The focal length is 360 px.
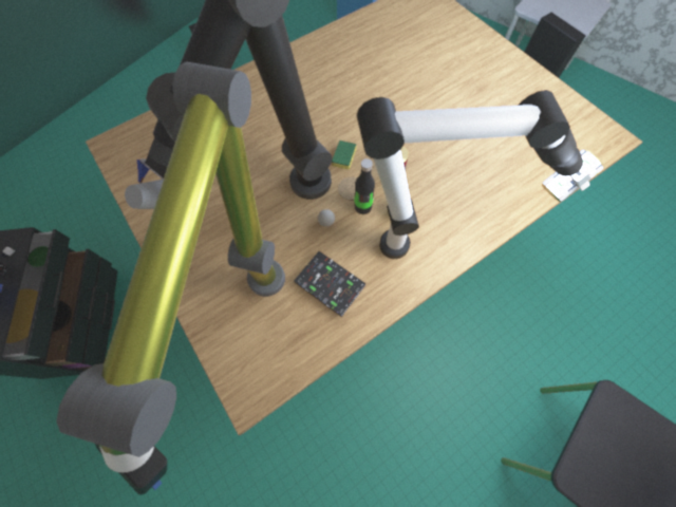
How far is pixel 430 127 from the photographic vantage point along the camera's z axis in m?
0.63

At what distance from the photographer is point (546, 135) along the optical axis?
2.203 ft

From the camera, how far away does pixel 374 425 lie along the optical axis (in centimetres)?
168.7

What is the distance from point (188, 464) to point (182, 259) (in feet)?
5.16

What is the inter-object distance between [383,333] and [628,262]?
141.8 centimetres

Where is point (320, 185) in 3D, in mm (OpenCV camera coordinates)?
(-58, -225, 1189)

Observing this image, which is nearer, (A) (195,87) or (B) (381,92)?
(A) (195,87)

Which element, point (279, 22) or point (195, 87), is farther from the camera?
point (279, 22)

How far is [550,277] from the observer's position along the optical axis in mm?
1956

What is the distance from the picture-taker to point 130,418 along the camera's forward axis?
0.40 metres

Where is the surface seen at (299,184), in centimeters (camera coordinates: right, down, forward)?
(-12.8, -23.0, 119.3)

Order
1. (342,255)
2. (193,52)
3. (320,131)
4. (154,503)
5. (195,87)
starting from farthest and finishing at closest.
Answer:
(154,503) → (320,131) → (342,255) → (193,52) → (195,87)

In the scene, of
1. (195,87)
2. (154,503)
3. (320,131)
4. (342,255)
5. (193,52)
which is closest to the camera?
(195,87)

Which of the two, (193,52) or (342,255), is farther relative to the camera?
(342,255)

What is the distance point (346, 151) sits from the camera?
1252 millimetres

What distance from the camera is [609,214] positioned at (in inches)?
82.60

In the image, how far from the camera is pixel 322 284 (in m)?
1.07

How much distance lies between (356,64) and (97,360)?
1.82 m

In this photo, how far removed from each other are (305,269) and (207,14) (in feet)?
2.20

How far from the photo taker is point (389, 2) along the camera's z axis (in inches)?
63.24

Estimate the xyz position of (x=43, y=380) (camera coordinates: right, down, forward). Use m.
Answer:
(-1.471, 0.637, 1.798)

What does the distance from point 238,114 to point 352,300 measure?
0.62 metres

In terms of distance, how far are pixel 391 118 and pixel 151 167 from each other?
540mm
